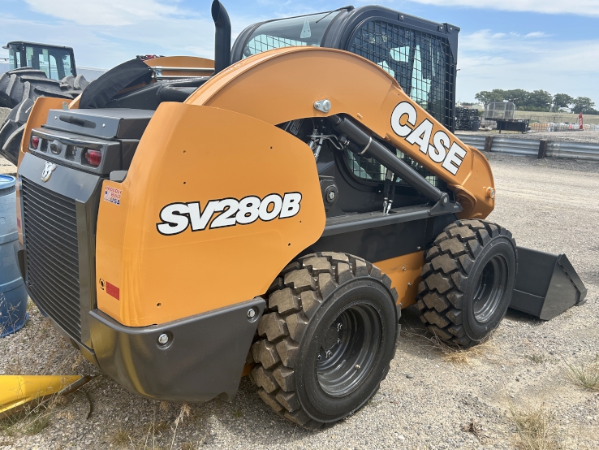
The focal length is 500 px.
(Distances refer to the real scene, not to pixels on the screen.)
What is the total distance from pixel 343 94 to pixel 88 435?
2.29 m

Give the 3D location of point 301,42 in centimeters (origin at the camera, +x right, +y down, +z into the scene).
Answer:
(1, -124, 341)

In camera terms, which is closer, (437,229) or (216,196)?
(216,196)

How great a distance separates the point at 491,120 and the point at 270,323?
37.4 m

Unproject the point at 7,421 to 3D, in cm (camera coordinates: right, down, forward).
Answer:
(-155, 104, 265)

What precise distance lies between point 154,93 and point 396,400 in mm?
2503

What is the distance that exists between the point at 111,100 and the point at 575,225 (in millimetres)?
7852

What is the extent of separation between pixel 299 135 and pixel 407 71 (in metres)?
1.26

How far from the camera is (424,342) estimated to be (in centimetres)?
392

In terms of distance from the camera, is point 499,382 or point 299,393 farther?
point 499,382

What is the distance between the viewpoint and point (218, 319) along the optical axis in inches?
88.6

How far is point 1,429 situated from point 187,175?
179 cm

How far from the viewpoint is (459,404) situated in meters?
3.12

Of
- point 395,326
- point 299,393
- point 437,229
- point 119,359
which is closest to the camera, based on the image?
point 119,359

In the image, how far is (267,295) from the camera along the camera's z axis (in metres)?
2.62

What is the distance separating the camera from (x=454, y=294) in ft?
11.6

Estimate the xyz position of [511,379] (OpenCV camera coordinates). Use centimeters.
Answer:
(146, 106, 346)

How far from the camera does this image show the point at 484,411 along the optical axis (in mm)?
3056

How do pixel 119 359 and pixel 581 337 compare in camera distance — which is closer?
pixel 119 359

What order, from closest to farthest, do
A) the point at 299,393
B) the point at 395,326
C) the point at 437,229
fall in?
the point at 299,393
the point at 395,326
the point at 437,229

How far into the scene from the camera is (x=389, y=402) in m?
3.09

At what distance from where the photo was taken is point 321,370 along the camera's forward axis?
290 centimetres

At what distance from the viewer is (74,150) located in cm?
236
